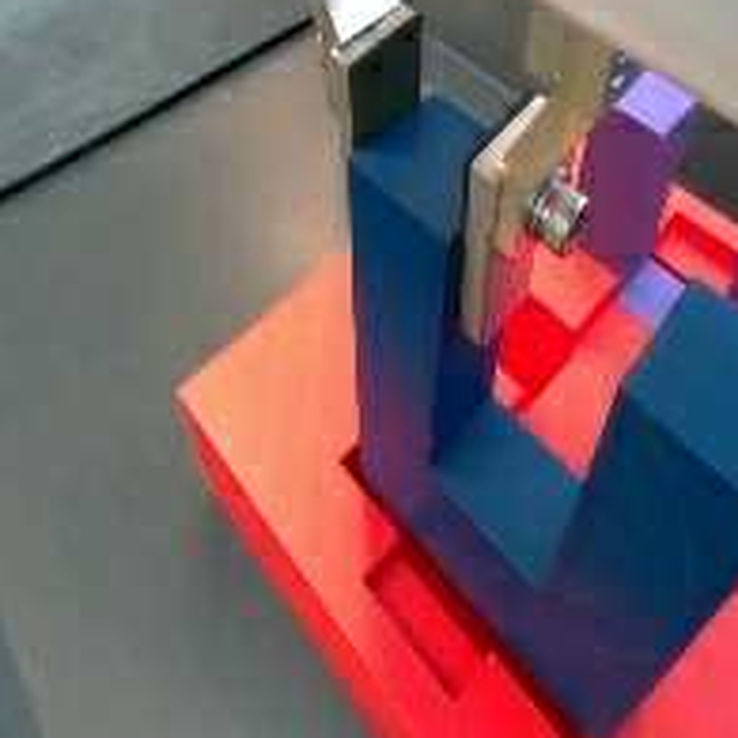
Which one is deeper in the image, the spot at (138, 562) or the spot at (493, 702)? Use a full sentence.
Answer: Comparing the spot at (493, 702) with the spot at (138, 562), the object at greater depth is the spot at (138, 562).
is the spot at (607, 293) further away than 50 cm from cam
Answer: no
Tell me the distance from the viewpoint to the spot at (157, 410). Use a full sentence.
Answer: The camera is separated from the spot at (157, 410) by 29.8 cm.
